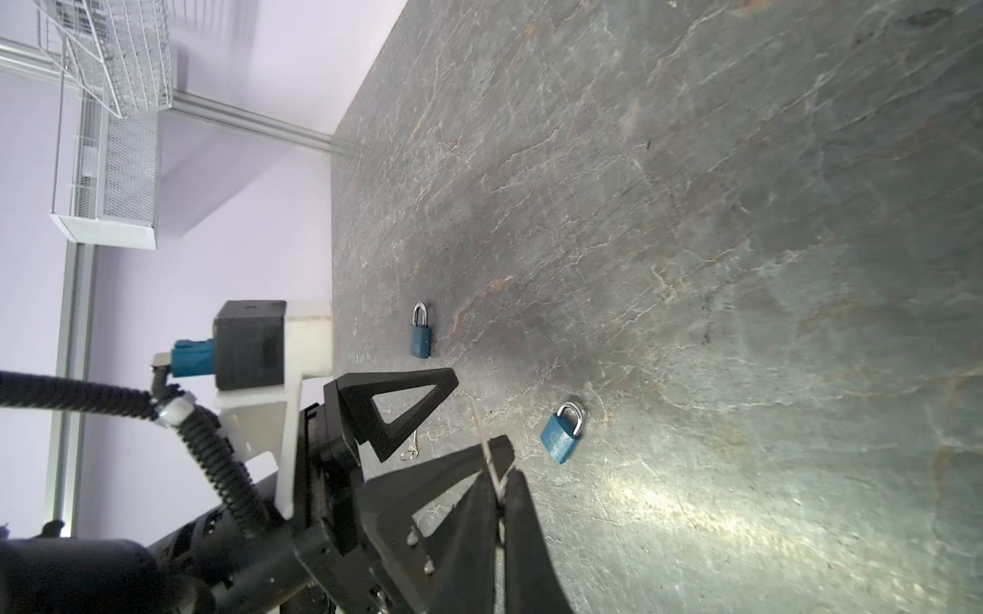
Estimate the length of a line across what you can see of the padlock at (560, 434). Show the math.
Actual size: about 4.1 cm
Edge pixels: (550, 455), (577, 404)
Apparent size = sqrt((577 - 550)^2 + (455 - 404)^2) = 58 px
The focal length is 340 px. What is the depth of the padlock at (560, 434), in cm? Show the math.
Distance = focal length * actual size / apparent size = 340 * 4.1 / 58 = 24.0 cm
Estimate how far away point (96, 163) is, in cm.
49.9
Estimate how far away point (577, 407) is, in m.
0.252
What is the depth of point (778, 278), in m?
0.164
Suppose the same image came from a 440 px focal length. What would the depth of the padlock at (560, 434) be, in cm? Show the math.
Distance = focal length * actual size / apparent size = 440 * 4.1 / 58 = 31.1 cm
